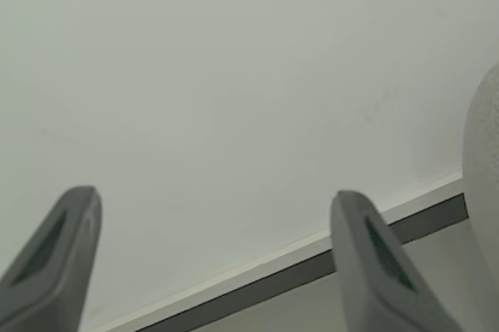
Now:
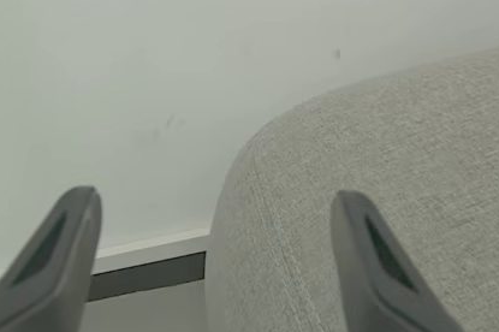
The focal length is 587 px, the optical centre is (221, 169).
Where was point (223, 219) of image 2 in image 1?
[474, 155]
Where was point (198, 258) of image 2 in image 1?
[444, 205]
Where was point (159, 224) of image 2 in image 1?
[401, 183]
